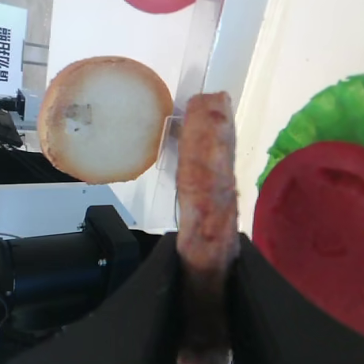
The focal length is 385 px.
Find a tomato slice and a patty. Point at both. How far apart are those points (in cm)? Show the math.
Tomato slice: at (344, 238), depth ≈ 14.9 cm
Patty: at (206, 182), depth ≈ 9.6 cm
Gap across the image ≈ 5.7 cm
Depth gap = 14.9 - 9.6 = 5.3 cm
Straight-line distance = √(gap across the image² + depth gap²) = √(5.7² + 5.3²) = 7.8 cm
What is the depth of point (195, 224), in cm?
9.6
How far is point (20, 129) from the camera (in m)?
1.19
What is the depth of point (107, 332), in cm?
6.7
